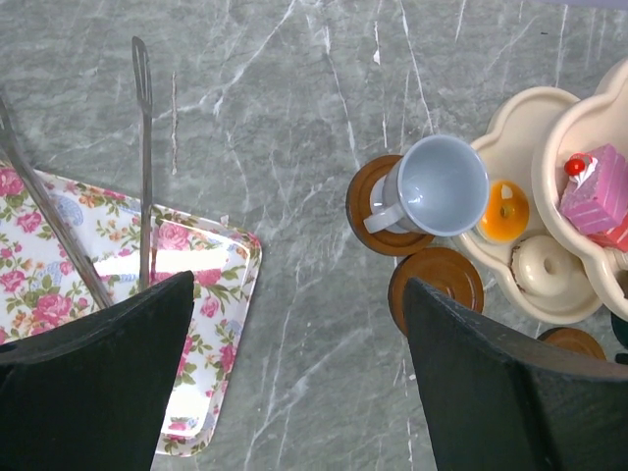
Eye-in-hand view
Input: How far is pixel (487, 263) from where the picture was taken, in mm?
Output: 425 mm
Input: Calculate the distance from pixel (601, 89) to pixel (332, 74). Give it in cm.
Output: 25.2 cm
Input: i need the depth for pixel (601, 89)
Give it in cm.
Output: 32.7 cm
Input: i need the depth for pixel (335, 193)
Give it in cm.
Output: 40.9 cm
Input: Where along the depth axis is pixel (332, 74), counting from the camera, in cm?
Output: 42.0 cm
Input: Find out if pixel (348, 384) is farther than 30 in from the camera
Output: No
